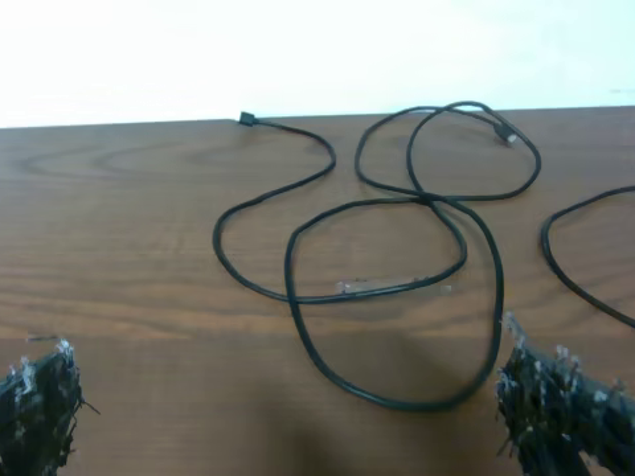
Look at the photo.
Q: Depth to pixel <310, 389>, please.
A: roughly 25.1 centimetres
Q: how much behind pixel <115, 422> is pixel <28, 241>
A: roughly 12.3 centimetres
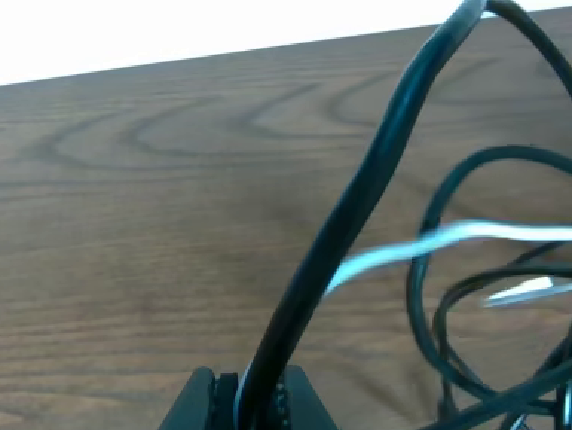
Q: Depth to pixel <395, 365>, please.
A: roughly 37.3 centimetres
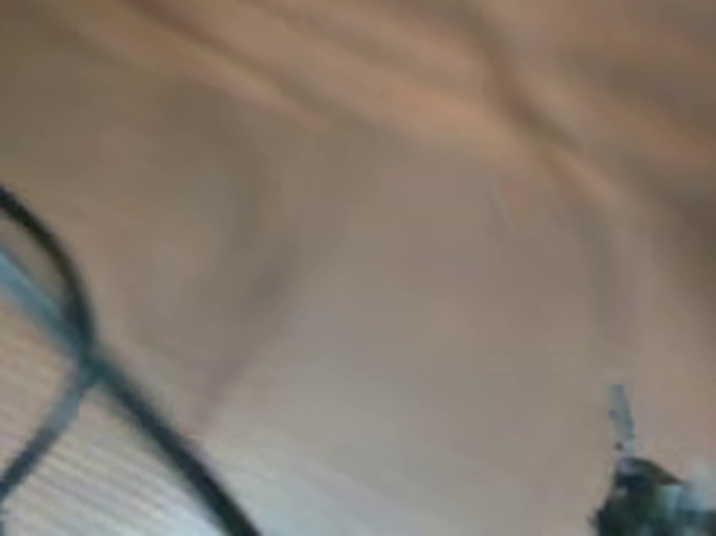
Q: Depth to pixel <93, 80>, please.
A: roughly 30.4 centimetres
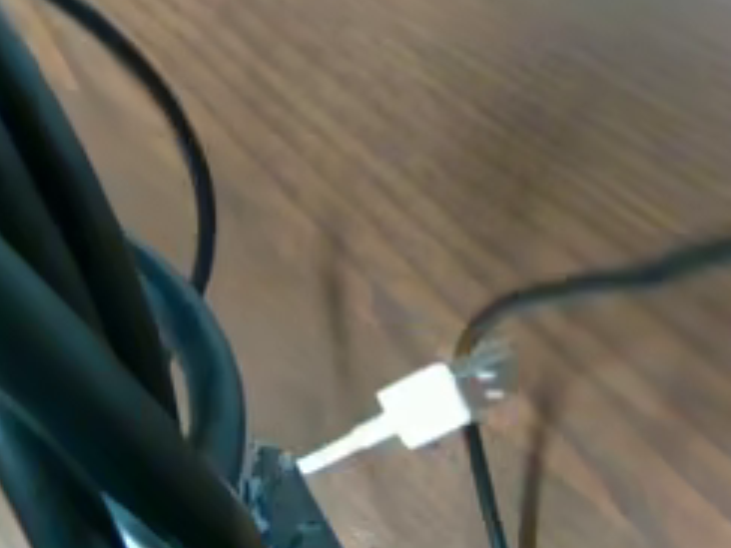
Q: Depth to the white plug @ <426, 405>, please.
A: roughly 32.2 centimetres
